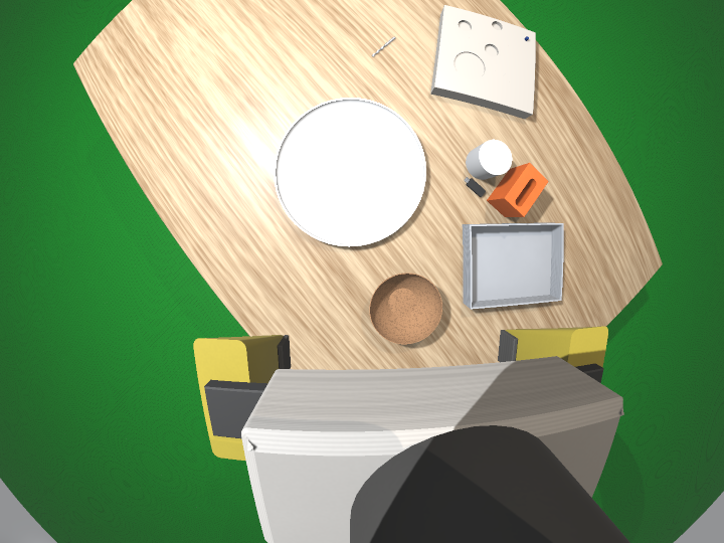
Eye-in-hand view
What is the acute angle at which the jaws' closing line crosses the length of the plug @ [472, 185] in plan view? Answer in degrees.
38°
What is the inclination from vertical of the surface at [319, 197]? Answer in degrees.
90°
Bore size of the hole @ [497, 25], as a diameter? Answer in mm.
20 mm
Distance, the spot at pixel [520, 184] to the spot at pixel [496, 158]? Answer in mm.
52 mm
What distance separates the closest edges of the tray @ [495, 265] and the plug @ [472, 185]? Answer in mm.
44 mm
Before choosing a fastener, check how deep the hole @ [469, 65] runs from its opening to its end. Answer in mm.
3 mm
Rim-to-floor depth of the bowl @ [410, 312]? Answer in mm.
47 mm
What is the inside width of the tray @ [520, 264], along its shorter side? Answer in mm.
127 mm
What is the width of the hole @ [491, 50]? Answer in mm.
25 mm
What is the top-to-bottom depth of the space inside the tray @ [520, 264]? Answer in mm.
37 mm
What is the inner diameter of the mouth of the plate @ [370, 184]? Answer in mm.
229 mm
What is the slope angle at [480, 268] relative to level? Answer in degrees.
0°
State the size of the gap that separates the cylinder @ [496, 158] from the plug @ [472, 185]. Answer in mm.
5 mm
